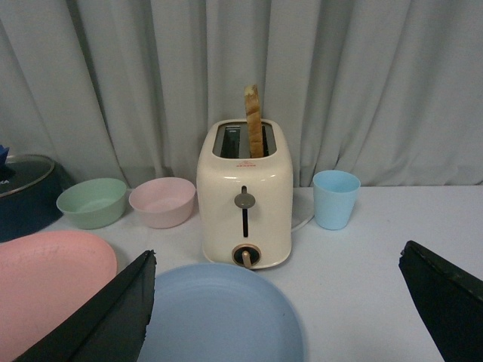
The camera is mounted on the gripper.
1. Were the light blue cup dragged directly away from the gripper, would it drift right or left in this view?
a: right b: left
a
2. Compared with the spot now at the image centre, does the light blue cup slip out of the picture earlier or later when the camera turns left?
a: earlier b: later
a
